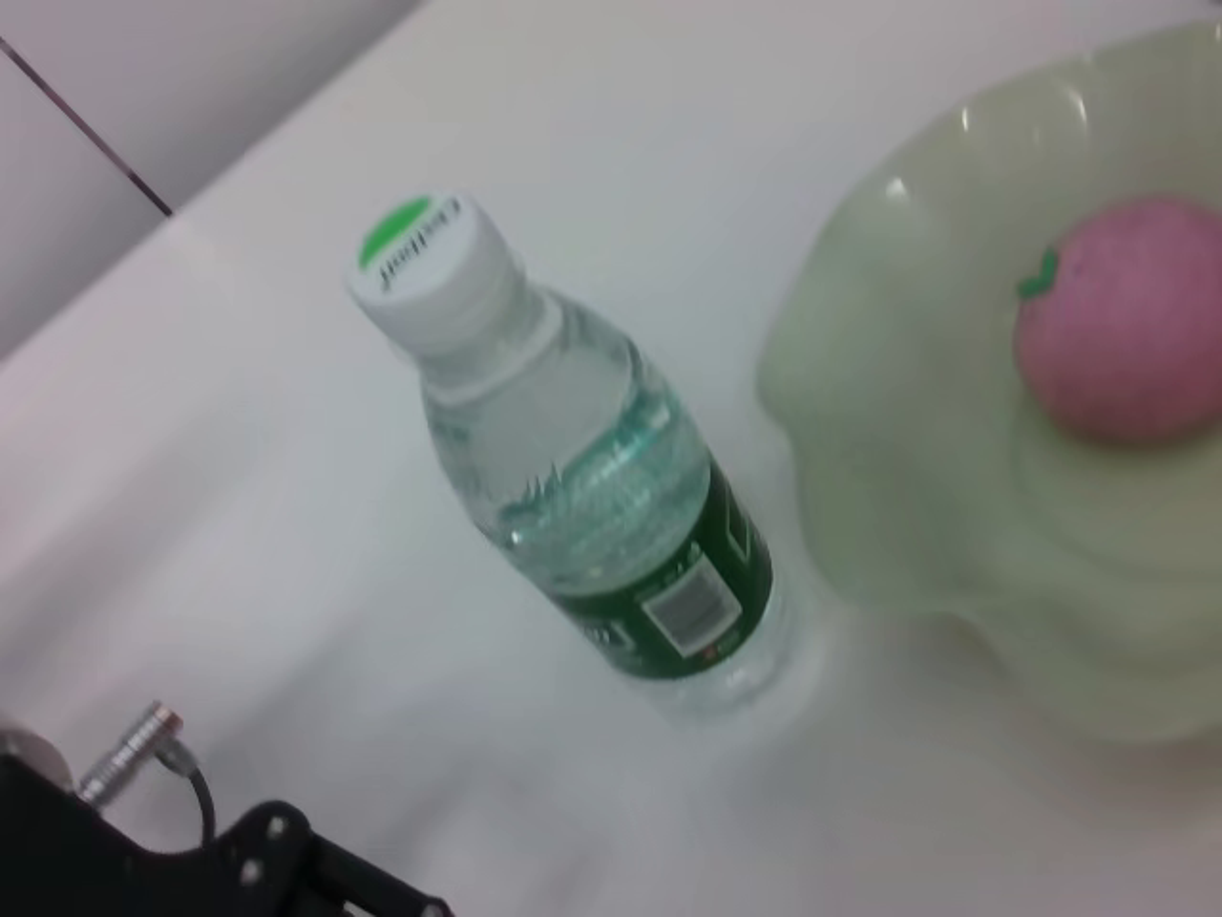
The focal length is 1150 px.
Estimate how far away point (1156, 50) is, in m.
0.346
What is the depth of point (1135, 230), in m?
0.309
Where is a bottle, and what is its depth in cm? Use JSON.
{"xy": [583, 497], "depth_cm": 26.5}
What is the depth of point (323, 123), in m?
0.628
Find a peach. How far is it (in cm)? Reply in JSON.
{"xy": [1127, 316], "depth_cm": 30.2}
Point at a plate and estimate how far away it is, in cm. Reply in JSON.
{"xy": [898, 480], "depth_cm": 33.5}
